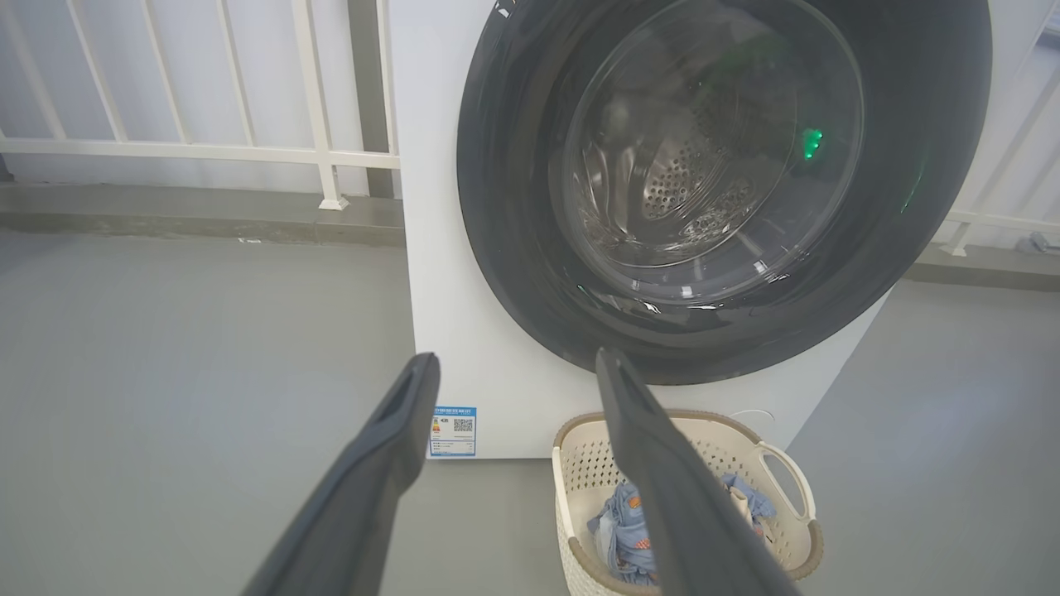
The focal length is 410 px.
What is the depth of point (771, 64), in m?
0.382
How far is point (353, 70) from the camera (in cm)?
102.2
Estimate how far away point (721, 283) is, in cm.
48.4
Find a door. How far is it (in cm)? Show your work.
Location: (513, 208)
Opposite edges: (459, 192), (957, 192)
Size in the image = 957 - 459 = 498 px
True size: about 46.9 cm
Depth = focal length * true size / size in the image = 410 * 46.9 / 498 = 38.6 cm
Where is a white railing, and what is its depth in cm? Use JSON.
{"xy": [199, 149], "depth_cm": 106.9}
